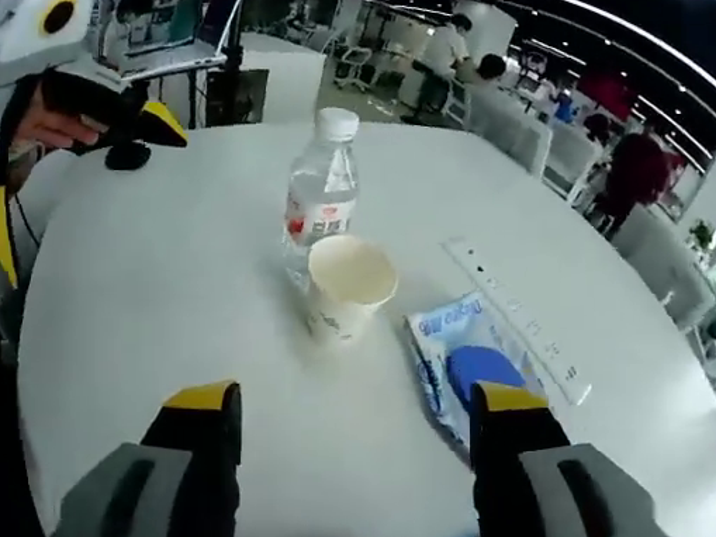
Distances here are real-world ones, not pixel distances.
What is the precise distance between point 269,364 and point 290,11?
5516mm

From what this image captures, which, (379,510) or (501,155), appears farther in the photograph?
(501,155)

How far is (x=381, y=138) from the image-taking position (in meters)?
0.67

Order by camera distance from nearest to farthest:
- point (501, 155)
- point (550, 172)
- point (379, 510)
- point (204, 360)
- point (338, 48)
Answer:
point (379, 510), point (204, 360), point (501, 155), point (550, 172), point (338, 48)

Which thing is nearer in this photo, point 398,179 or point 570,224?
point 398,179

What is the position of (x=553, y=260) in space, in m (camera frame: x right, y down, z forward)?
(0.373, -0.010, 0.484)

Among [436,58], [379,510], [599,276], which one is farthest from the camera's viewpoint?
[436,58]

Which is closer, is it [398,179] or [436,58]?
[398,179]

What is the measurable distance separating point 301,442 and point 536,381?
0.25 meters

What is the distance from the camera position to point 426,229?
444 mm

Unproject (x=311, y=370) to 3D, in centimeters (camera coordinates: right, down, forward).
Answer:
(-4.1, 9.2, 25.6)

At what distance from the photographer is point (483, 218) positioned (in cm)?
51.5

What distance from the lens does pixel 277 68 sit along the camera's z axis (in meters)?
1.58

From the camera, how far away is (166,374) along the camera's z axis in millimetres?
213

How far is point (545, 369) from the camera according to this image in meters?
0.31

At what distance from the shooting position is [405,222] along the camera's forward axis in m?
0.45

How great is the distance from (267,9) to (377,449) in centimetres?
559.6

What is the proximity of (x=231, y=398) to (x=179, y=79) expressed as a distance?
198.9 centimetres

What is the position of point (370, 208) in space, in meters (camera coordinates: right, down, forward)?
(0.020, -0.091, 0.449)

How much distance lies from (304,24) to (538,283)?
5.44 metres

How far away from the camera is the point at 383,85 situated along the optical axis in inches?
159.22

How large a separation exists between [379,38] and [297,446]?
5659mm

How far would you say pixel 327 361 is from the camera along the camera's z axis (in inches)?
10.47
